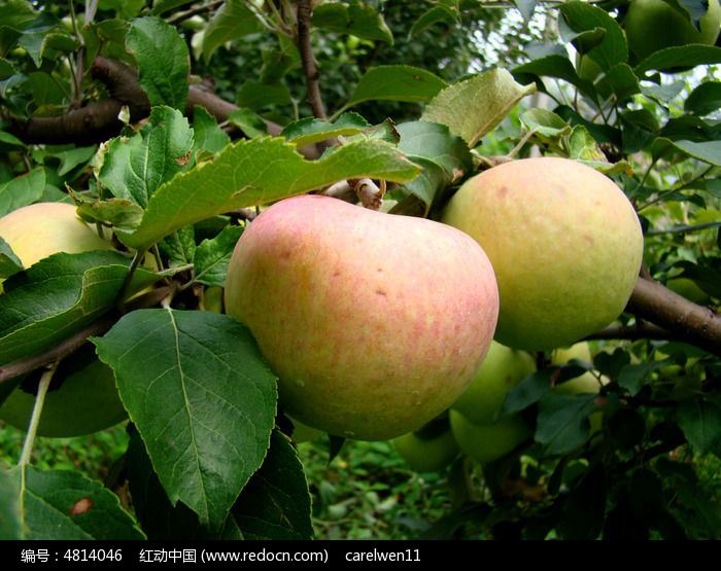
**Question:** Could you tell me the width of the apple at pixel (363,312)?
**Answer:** 8.0 cm

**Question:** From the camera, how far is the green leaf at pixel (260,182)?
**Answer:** 28.4 cm

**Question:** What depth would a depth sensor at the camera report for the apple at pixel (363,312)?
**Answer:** 29.4 cm

